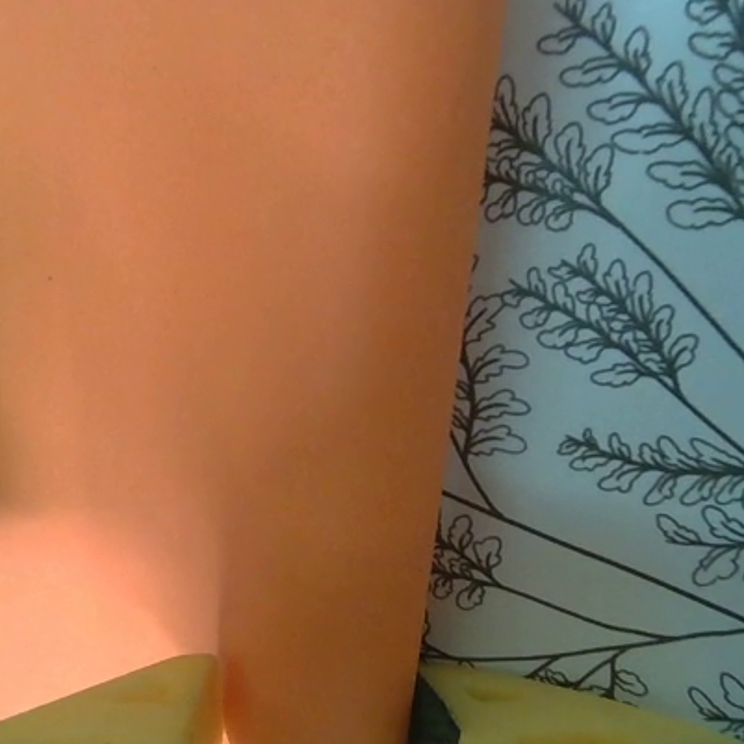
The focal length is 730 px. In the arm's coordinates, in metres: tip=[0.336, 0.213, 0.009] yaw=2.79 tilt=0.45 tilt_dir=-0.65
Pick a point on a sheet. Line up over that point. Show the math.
Sheet: at (179, 242)
Going straight down, the gripper lands at: (322, 683)
Error right in the picture ≈ -0.014 m
Error up in the picture ≈ 0.056 m
Picture right, in the arm's axes = (cos(yaw), sin(yaw)) = (cos(2.79), sin(2.79)) = (-0.939, 0.344)
Picture up, in the arm's axes = (-sin(yaw), cos(yaw)) = (-0.344, -0.939)
Move = error right · picture right + error up · picture up = -0.014 · (-0.939, 0.344) + 0.056 · (-0.344, -0.939) = (-0.006, -0.057) m
New position = tip + move = (0.336, 0.213) + (-0.006, -0.057) = (0.330, 0.156) m
Distance to move = √((-0.006)² + (-0.057)²) = 0.057 m
Lined up already (within 0.02 m)? 0.057 ≥ 0.02, so no
